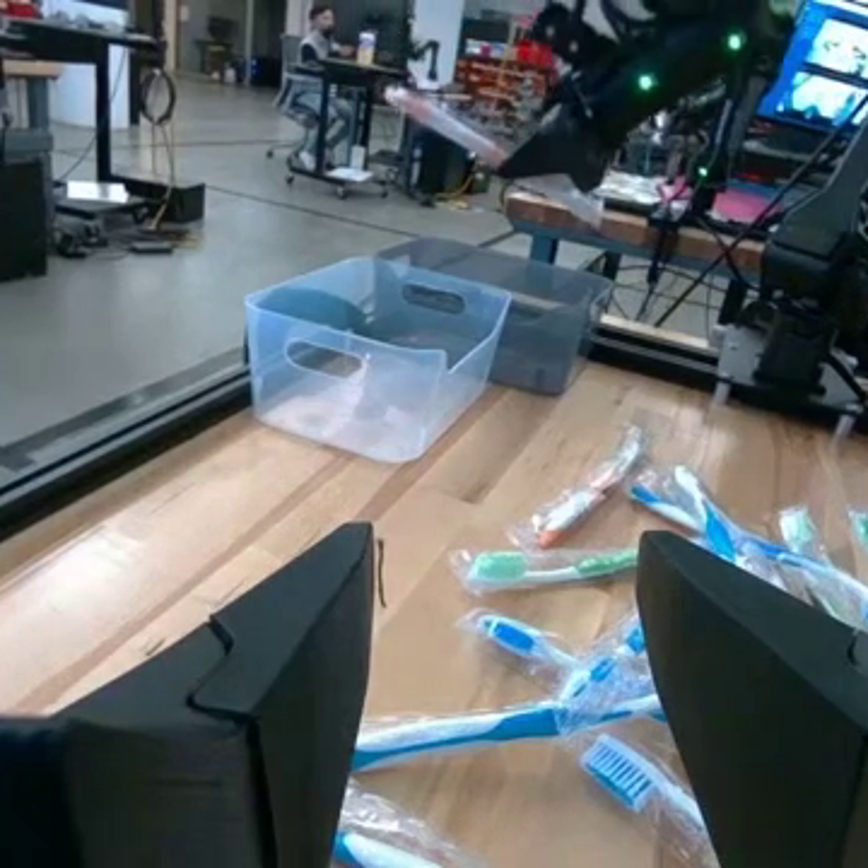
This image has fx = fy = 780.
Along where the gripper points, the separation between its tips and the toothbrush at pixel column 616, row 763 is 5.5in.
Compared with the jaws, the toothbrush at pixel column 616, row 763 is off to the right.
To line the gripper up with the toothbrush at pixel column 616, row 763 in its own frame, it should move 2.2in to the right and 6.3in down.
